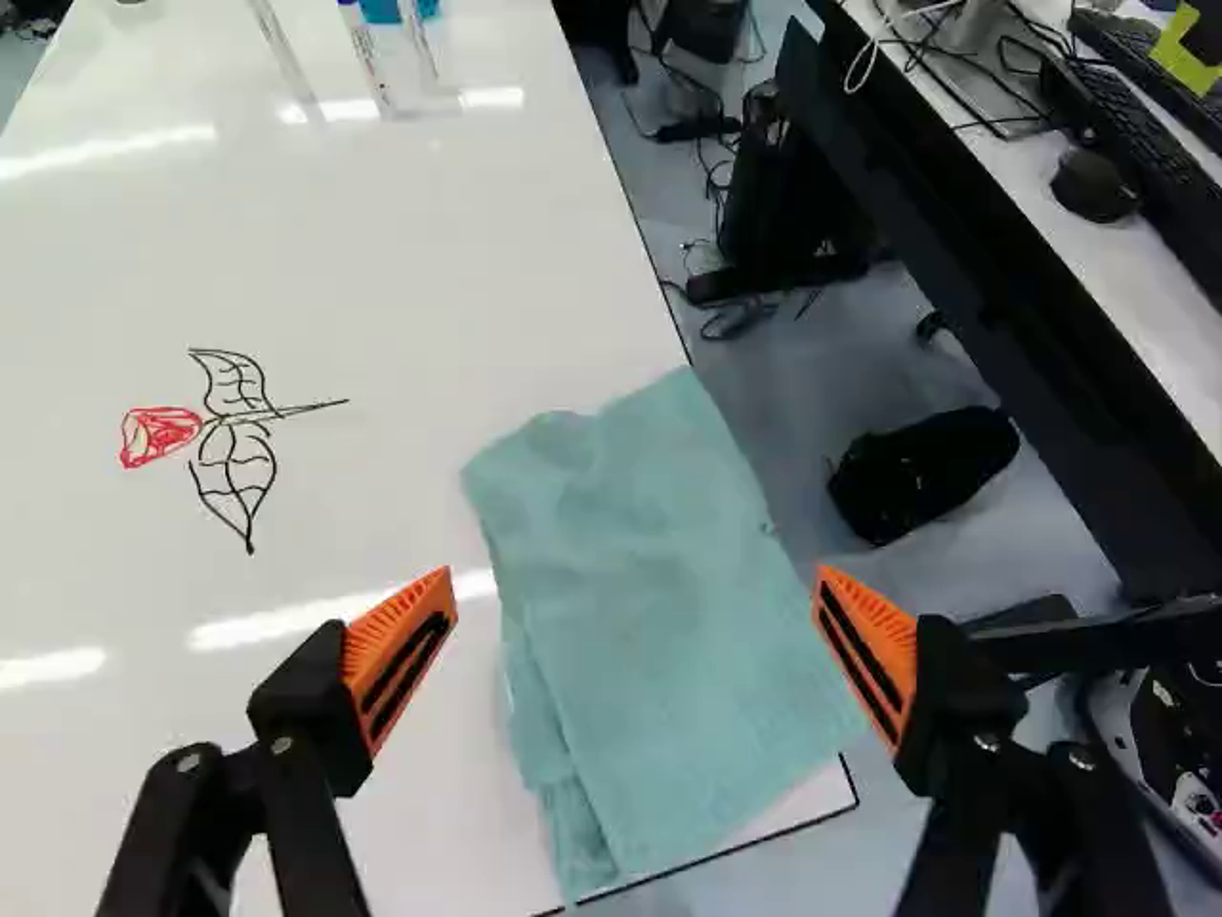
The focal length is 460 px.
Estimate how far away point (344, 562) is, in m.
0.27
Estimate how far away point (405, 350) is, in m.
0.34
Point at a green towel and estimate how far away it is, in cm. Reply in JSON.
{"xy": [676, 688], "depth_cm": 23.3}
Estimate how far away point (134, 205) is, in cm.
38.3
